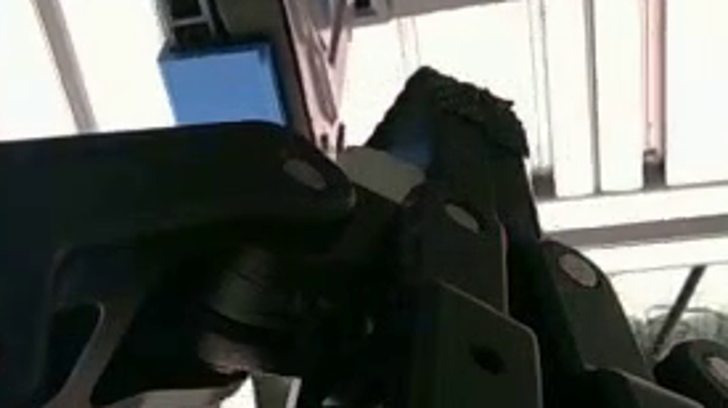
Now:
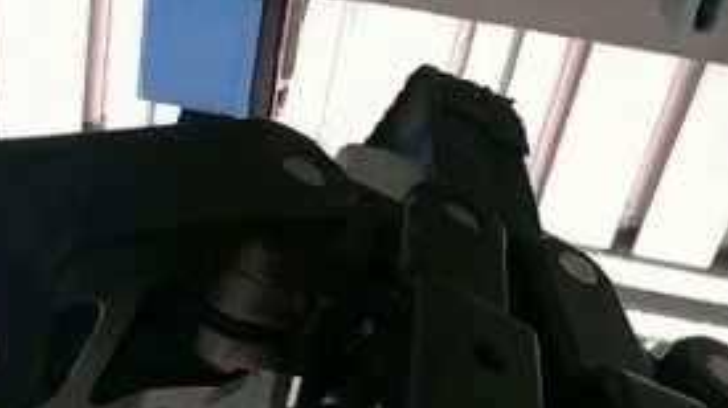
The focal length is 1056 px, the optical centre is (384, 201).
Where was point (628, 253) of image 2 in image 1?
out of view
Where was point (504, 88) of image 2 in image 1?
[591, 50]
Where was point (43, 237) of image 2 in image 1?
on the gripper
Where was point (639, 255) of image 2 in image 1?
out of view
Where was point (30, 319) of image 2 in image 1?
on the gripper
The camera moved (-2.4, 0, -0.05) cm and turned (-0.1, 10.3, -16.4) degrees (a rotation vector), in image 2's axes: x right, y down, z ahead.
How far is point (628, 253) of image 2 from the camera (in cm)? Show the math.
In image 1: out of view, so can't triangulate
Depth by eye ~ 40.1 cm
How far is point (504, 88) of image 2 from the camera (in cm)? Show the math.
In image 1: (591, 50)
Lens distortion: small
Without the rotation = (591, 50) rotated by (0.1, -10.3, 16.4) degrees = (435, 88)
Disparity in x = 435 - 504 = -69 px
Pixels from centre = 435 - 384 = 51 px
Depth = (focal length * move right - pixels from centre * move ahead) / disparity = (1056 * (-2.4) - 51 * (-0.05)) / (-69) = (-2534.4 - (-2.55)) / (-69) = -2531.85 / (-69) = 36.7 cm
